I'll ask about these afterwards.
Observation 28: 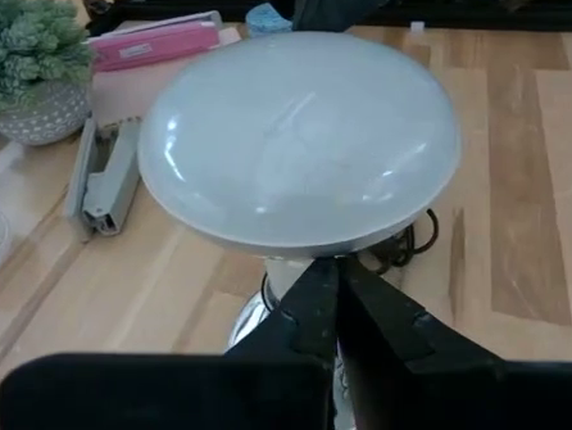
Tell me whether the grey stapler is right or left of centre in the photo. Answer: left
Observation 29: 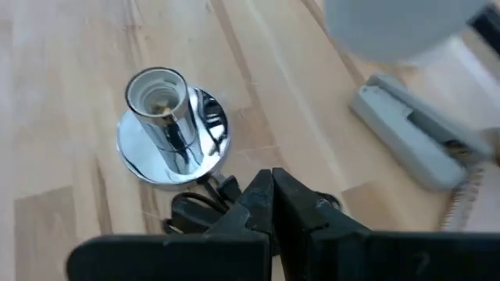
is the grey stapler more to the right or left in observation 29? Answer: right
